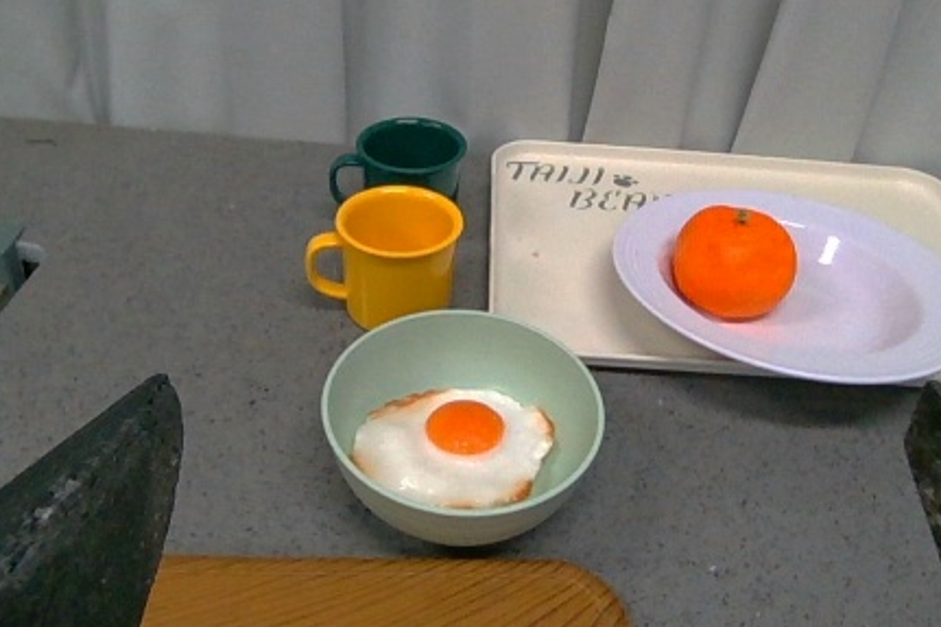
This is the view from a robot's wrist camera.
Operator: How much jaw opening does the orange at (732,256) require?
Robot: 0.074m.
